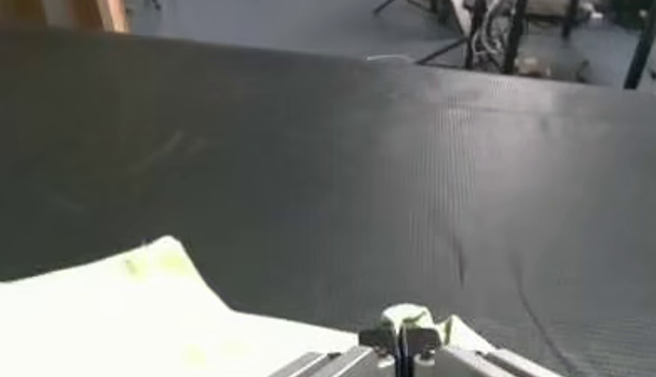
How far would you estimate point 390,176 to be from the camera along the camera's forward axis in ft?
1.10

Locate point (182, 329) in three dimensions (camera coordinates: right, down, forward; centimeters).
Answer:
(-6.1, 5.9, 23.6)

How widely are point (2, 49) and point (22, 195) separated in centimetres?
23.2

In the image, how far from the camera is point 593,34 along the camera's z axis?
3061 mm

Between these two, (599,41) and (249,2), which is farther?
(249,2)

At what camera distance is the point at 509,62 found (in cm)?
209.2

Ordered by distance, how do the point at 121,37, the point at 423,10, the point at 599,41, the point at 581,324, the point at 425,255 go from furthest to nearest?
the point at 423,10 > the point at 599,41 > the point at 121,37 > the point at 425,255 > the point at 581,324

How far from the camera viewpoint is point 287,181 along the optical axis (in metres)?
0.33

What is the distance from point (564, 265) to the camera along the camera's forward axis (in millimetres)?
270

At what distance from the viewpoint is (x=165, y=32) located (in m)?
2.91

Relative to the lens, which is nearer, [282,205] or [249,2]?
[282,205]

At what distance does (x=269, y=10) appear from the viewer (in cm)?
326.6

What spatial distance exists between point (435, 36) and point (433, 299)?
2901mm

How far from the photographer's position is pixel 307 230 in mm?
293

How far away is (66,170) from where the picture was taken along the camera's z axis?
1.109 ft

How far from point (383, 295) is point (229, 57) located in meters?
0.30

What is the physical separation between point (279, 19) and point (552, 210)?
3.00m

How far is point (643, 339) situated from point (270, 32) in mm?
2879

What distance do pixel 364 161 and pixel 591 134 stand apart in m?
0.17

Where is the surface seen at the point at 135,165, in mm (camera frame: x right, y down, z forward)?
(-115, -14, 342)

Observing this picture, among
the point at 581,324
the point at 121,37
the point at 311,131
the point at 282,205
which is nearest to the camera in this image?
the point at 581,324

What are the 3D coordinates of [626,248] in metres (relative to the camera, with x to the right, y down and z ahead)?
(0.159, 0.032, 0.281)

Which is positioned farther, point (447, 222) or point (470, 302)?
point (447, 222)
